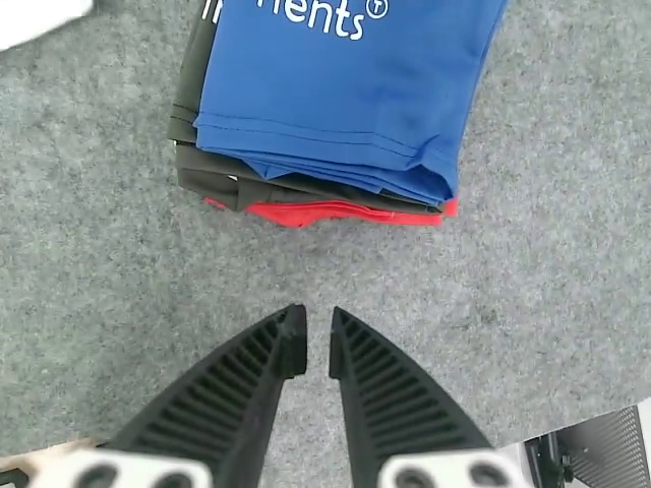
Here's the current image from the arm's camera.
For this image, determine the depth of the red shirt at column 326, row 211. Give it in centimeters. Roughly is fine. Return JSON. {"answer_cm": 27}
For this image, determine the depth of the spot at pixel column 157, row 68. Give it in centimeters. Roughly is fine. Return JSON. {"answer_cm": 26}
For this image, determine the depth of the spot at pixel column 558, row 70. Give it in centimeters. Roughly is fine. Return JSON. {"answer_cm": 33}
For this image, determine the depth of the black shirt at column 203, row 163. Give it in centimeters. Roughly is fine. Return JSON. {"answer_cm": 24}
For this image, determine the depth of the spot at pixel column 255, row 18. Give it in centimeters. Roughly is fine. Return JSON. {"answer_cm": 23}
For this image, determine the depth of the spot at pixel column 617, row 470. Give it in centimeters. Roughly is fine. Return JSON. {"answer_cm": 91}
